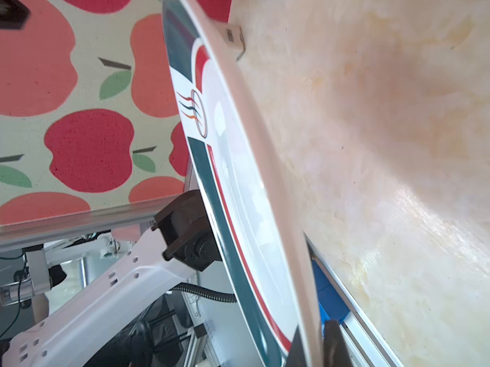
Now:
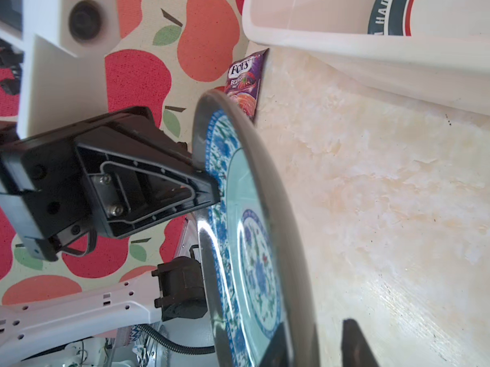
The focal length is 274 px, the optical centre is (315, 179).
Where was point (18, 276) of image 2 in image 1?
[6, 195]
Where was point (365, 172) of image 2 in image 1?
out of view
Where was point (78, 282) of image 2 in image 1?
[82, 197]
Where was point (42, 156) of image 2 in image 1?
moved
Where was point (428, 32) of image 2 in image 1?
out of view
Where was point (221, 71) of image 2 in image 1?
out of view
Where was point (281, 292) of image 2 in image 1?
moved
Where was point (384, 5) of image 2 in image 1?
out of view
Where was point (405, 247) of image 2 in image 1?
out of view
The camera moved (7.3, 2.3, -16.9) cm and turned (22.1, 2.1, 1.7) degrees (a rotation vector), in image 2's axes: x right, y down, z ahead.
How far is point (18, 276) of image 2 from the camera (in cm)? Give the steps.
Match in image 1: (6, 195)
Lens distortion: small, but non-square pixels can throw off triangulation
Depth ~ 58.3 cm
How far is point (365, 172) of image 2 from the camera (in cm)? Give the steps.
Match in image 1: out of view, so can't triangulate
Depth ~ 36.9 cm
